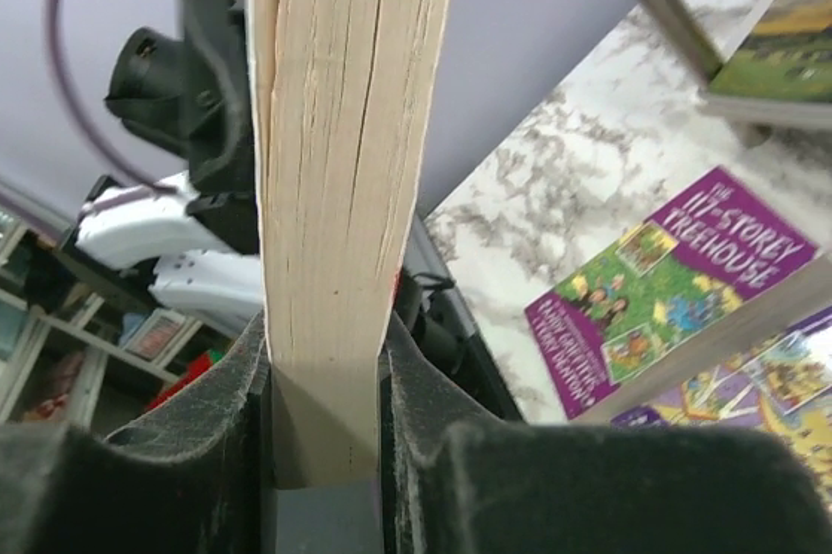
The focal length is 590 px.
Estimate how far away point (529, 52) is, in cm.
73.8
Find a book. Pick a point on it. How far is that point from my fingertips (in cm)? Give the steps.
Where the fingertips would meet: at (337, 322), depth ≈ 14.9 cm
Book: at (715, 274), depth ≈ 40.3 cm
Ahead = object depth - fingertip depth = 40.3 - 14.9 = 25.4 cm
Right of the fingertips ≈ 25.3 cm
Down from the fingertips ≈ 0.1 cm
Distance = √(ahead² + right² + down²) = √(25.4² + 25.3² + 0.1²) = 35.9 cm
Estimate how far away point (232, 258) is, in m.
0.554
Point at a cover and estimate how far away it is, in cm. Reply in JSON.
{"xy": [783, 61], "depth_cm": 38.2}
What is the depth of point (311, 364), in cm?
10.9
